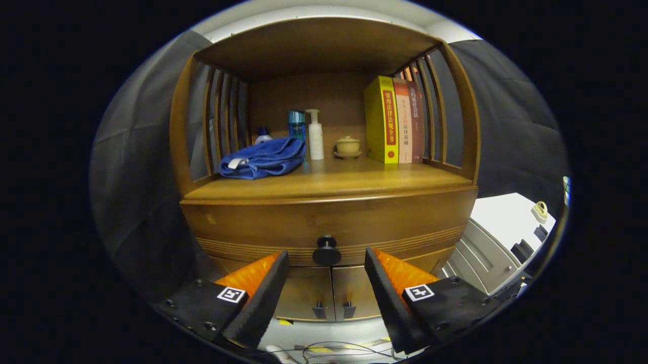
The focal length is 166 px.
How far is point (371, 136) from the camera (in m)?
0.489
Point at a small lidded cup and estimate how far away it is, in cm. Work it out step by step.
Pixel: (347, 146)
Edge pixels: (334, 147), (360, 147)
Span in pixels = 360 - 334 = 26 px
Real span ≈ 7.6 cm
Depth = focal length * real span / span in pixels = 166 * 7.6 / 26 = 48.5 cm
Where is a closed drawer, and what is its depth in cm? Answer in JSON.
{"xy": [329, 222], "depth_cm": 23.2}
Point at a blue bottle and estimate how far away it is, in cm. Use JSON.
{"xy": [297, 125], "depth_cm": 46.9}
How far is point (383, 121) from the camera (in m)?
0.379
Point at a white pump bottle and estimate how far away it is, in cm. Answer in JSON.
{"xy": [315, 135], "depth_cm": 49.6}
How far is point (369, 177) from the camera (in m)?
0.281
